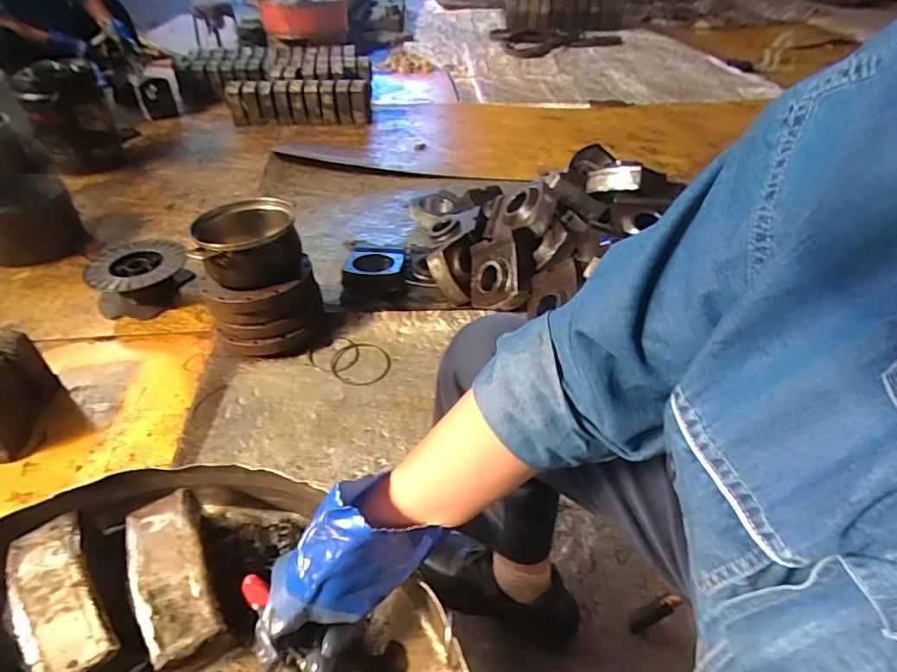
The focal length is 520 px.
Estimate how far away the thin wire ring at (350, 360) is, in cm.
122.0
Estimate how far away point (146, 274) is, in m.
1.379
